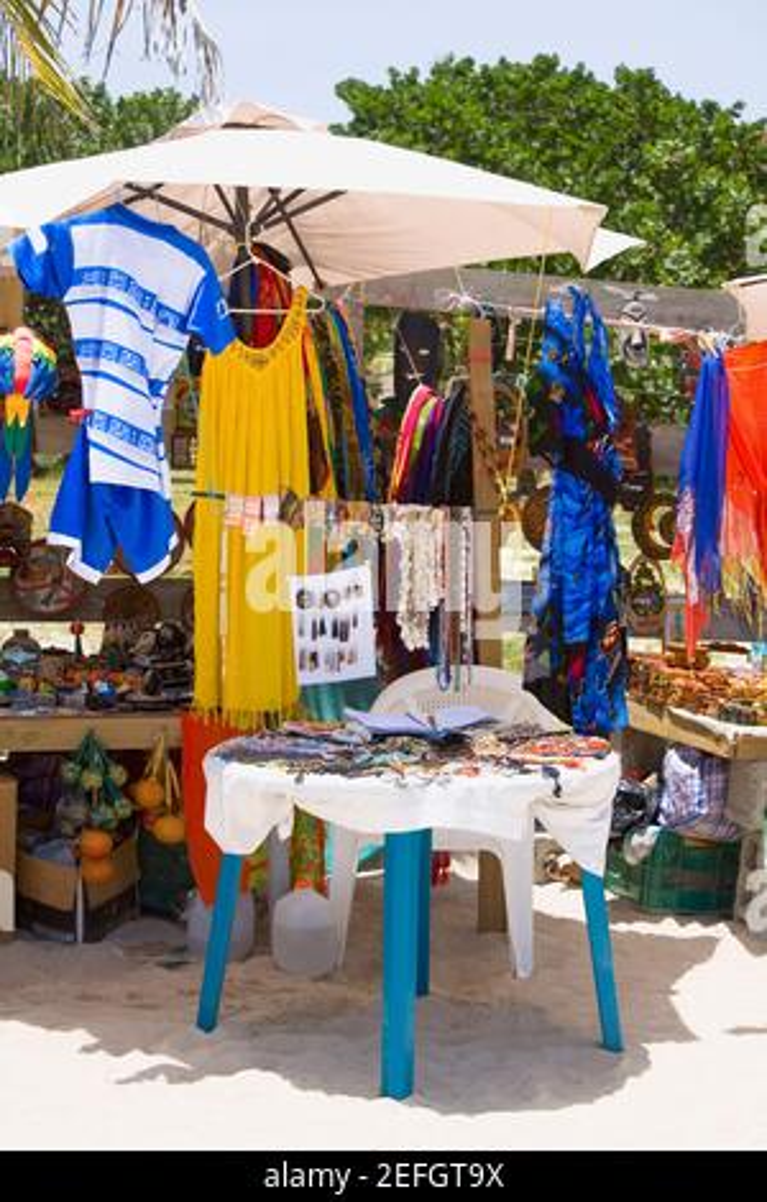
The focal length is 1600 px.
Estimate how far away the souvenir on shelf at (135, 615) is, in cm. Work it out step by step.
Edges: (130, 581), (130, 648)
True size ≈ 21.8 cm
Size in the image = 648 − 581 = 67 px
Depth = focal length × true size / size in the image = 1600 × 21.8 / 67 = 520.6 cm
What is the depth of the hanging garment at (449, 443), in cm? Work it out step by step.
Edges: (452, 382), (451, 507)
True size ≈ 36.7 cm
Size in the image = √((452 − 451)² + (507 − 382)²) = 125 px
Depth = focal length × true size / size in the image = 1600 × 36.7 / 125 = 469.8 cm
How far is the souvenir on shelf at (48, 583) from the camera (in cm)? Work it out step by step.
Edges: (30, 543), (73, 610)
True size ≈ 25.3 cm
Size in the image = √((73 − 30)² + (610 − 543)²) = 80 px
Depth = focal length × true size / size in the image = 1600 × 25.3 / 80 = 506.0 cm
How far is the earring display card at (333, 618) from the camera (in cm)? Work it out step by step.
Edges: (333, 570), (333, 684)
True size ≈ 31.3 cm
Size in the image = 684 − 570 = 114 px
Depth = focal length × true size / size in the image = 1600 × 31.3 / 114 = 439.3 cm
